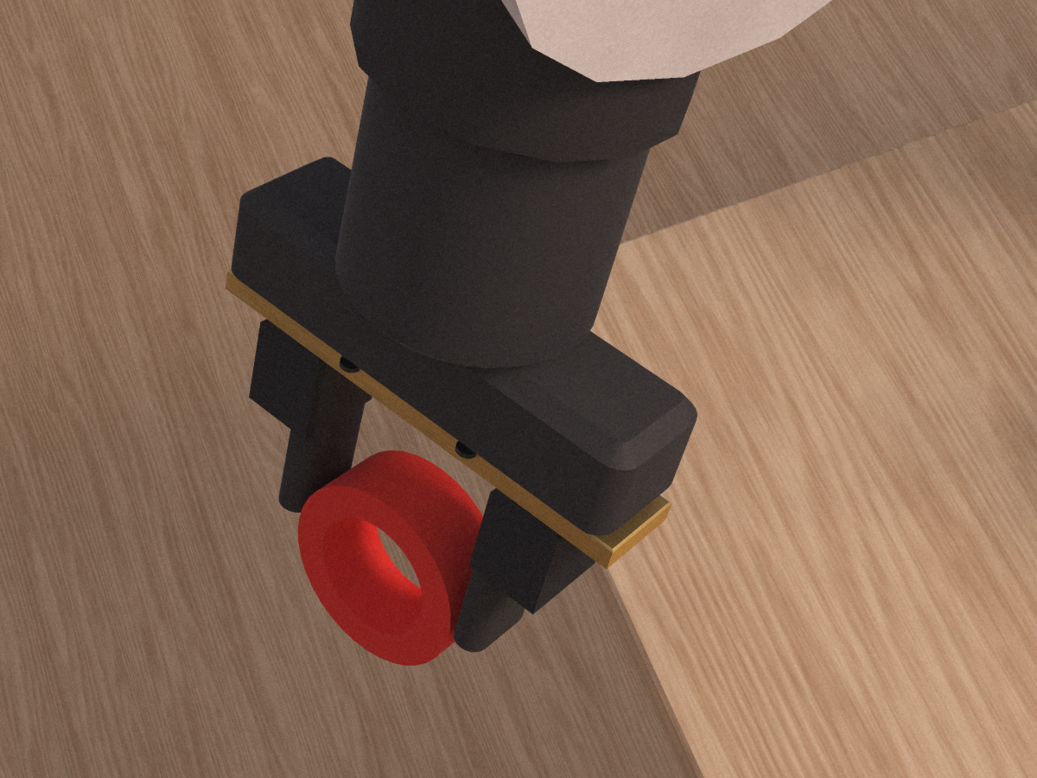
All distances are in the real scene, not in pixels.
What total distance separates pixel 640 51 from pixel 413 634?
174 mm

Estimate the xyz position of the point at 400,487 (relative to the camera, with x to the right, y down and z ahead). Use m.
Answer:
(-0.027, 0.023, 0.389)

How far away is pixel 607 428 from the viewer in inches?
12.91

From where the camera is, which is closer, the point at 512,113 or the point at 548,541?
the point at 512,113

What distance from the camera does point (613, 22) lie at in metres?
0.264

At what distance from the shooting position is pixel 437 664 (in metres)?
1.518

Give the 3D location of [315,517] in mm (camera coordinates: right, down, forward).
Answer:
(-49, 31, 403)

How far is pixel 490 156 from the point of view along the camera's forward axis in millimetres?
297

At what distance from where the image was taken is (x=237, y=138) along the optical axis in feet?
5.909

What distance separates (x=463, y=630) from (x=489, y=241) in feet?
0.365

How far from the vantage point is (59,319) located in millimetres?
1696

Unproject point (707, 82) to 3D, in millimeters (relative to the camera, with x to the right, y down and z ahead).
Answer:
(206, -335, 1829)

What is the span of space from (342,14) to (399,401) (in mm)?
1586

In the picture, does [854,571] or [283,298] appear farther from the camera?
[854,571]

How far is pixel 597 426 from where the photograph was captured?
328 millimetres

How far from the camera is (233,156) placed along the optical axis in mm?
1790

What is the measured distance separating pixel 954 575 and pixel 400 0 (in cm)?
48.2

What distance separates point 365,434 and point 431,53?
135.5 centimetres

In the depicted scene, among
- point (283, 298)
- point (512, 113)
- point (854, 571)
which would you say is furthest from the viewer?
point (854, 571)

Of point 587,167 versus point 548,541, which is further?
point 548,541

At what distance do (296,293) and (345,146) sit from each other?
57.42 inches

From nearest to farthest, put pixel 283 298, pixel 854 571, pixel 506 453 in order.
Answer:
1. pixel 506 453
2. pixel 283 298
3. pixel 854 571

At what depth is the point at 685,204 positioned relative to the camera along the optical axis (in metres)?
1.753
